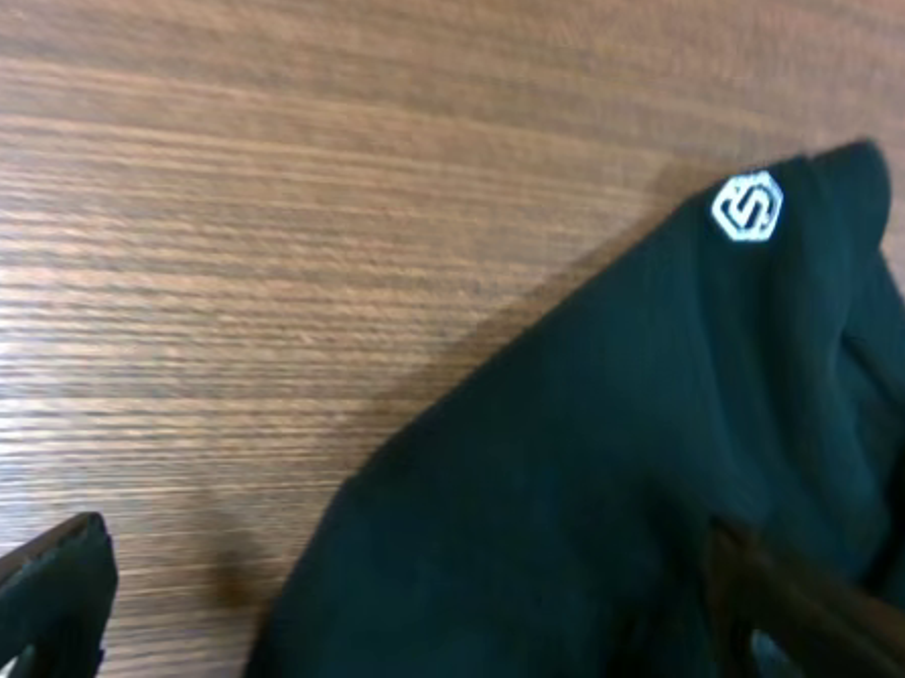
Prompt: Going by the picture, should the small white logo near [747, 201] be shifted left or right to make it less off-centre?
Response: Left.

Prompt: To hold on to the small white logo near [747, 201] with a single half-width crop, which side should I cut away, right or left?
Response: Left.

